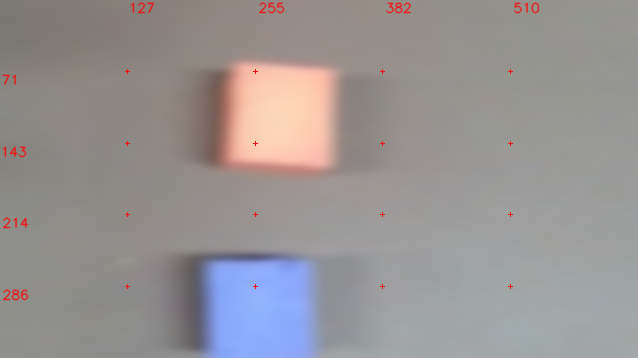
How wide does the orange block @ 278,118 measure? 2.6 inches
